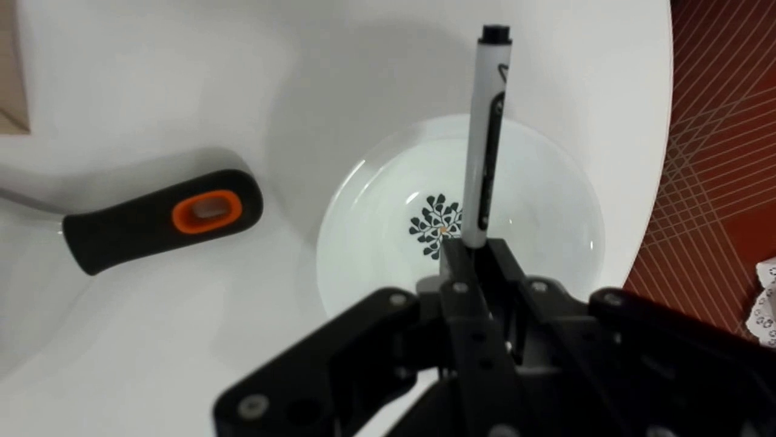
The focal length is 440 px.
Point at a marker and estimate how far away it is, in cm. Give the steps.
Position in the image: (483, 152)
Endpoints: (473, 249), (496, 25)
Size in pixels = √((496 - 473)² + (249 - 25)²) = 225 px
Real size ≈ 7.6 cm
Distance from the camera = focal length × real size / size in pixels = 440 × 7.6 / 225 = 14.9 cm
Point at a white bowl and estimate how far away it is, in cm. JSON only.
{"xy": [364, 243], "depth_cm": 26.6}
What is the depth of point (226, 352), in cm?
30.3
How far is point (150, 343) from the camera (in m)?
0.295
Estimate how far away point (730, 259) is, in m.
0.614
